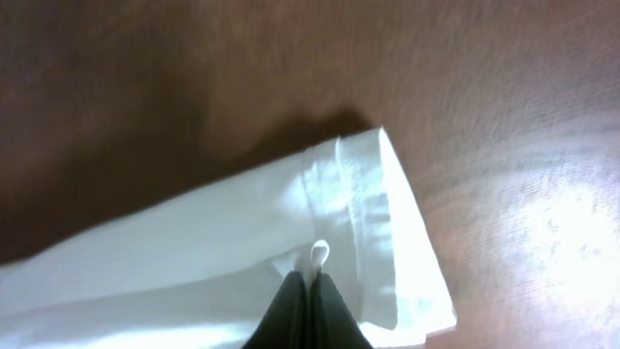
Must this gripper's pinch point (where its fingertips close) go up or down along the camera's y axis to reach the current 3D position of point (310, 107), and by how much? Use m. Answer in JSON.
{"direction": "up", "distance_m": 0.071}

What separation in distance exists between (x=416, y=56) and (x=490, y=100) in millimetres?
45

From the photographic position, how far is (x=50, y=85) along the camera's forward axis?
0.191 metres

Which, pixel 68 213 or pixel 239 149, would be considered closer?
pixel 239 149

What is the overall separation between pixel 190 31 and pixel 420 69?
0.124 metres

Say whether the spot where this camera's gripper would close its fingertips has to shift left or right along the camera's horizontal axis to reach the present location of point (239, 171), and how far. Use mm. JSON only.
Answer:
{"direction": "left", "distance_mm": 41}

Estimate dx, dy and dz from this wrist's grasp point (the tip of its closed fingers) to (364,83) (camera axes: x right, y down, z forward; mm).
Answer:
(31, -82, 71)

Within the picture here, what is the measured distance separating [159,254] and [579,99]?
0.855 ft

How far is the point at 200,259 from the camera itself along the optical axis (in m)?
0.214

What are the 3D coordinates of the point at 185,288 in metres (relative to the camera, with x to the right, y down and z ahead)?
(-0.087, 0.082, 0.224)

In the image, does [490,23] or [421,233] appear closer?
[490,23]

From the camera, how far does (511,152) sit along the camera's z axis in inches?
6.55

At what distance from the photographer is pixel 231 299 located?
22.3 centimetres

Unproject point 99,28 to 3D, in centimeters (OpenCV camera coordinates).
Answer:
(-11.8, -8.2, 17.6)

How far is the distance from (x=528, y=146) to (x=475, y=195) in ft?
0.119

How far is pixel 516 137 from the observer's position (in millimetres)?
163

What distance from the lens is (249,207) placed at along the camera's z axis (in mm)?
196

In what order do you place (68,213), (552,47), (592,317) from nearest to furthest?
(552,47) → (592,317) → (68,213)

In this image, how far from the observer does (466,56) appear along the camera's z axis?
0.510 ft

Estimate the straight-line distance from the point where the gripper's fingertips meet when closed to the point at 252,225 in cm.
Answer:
11.0

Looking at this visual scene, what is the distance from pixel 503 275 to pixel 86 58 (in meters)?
0.280

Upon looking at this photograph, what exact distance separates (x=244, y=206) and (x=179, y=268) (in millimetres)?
70

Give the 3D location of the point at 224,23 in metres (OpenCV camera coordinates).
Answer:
(-0.044, -0.079, 0.166)

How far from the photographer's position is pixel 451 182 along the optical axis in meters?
0.175

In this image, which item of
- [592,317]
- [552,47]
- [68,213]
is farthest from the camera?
[68,213]

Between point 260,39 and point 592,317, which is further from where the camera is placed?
point 592,317

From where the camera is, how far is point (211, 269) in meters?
0.216
